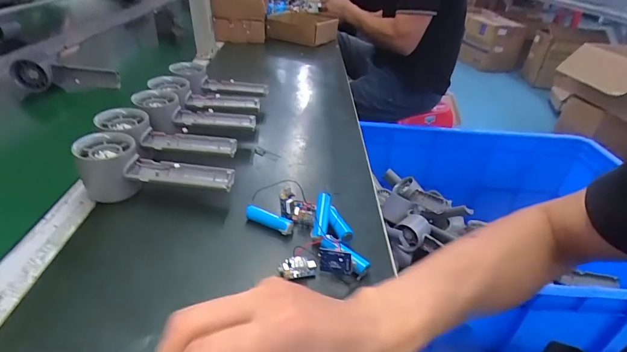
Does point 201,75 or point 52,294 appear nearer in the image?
point 52,294

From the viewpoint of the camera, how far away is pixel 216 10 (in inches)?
40.29

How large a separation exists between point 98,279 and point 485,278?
318 mm

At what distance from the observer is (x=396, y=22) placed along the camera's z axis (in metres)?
1.143

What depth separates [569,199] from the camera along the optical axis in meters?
0.333

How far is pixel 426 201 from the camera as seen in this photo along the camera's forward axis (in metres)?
0.751

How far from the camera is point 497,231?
1.069 feet

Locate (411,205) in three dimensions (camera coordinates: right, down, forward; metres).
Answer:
(0.201, 0.060, 0.751)

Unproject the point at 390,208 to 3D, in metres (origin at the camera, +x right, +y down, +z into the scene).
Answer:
(0.159, 0.066, 0.753)

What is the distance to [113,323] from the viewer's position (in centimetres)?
29.0

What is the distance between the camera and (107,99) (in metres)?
0.668

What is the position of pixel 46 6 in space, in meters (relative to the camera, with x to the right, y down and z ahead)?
(-0.968, -0.616, 1.329)

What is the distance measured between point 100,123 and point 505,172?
2.929 ft

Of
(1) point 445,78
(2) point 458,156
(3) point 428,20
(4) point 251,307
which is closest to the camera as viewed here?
(4) point 251,307

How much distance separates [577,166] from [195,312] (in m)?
1.026

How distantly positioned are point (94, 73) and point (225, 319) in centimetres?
62.5

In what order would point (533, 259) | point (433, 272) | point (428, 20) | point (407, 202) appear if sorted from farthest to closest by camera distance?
point (428, 20) → point (407, 202) → point (533, 259) → point (433, 272)

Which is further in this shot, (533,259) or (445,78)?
(445,78)

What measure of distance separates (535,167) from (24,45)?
4.069 feet

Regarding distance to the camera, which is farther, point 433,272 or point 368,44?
point 368,44

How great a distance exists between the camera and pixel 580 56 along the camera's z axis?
6.220ft

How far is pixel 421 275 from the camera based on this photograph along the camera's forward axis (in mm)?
279

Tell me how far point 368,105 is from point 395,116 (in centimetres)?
12.7
